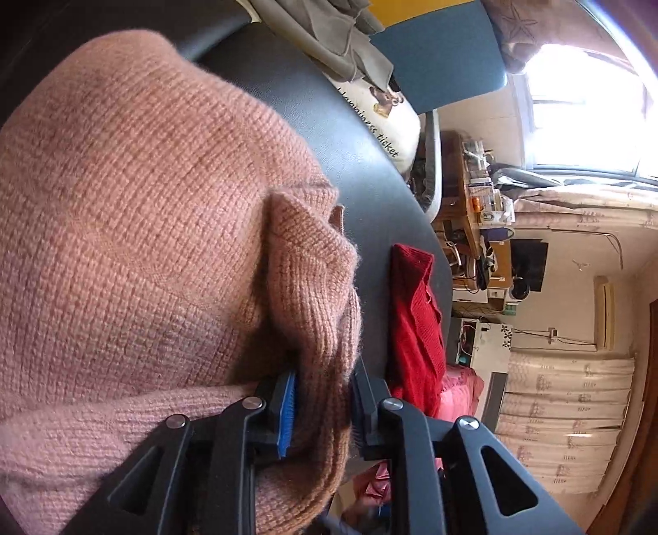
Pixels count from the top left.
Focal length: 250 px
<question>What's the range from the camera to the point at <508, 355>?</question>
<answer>Approx. 218.7 cm</answer>
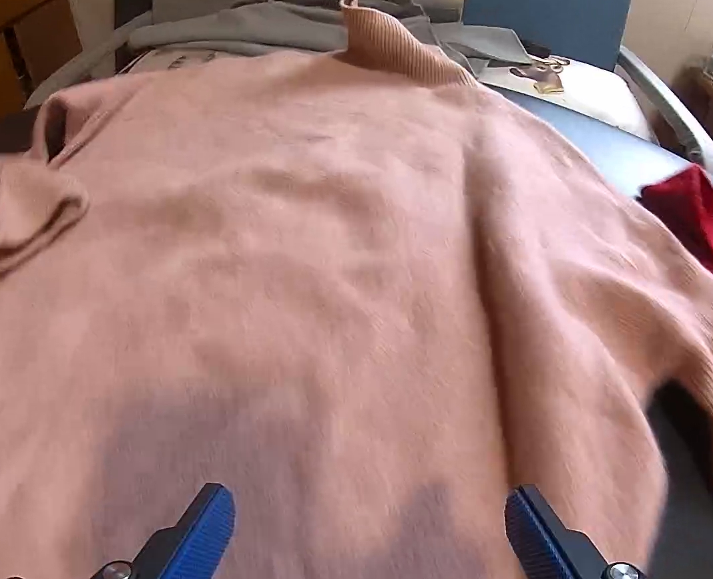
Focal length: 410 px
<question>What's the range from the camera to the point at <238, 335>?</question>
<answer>Approx. 18.8 cm</answer>
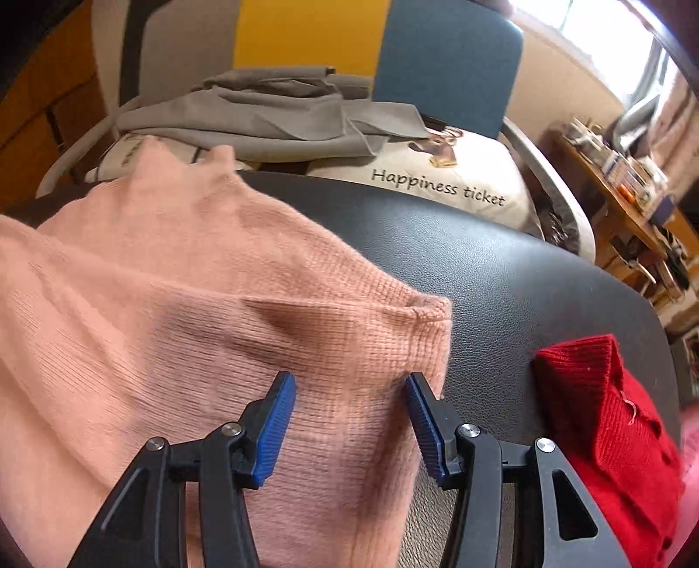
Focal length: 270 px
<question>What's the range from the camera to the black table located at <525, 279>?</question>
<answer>Approx. 20.5 cm</answer>
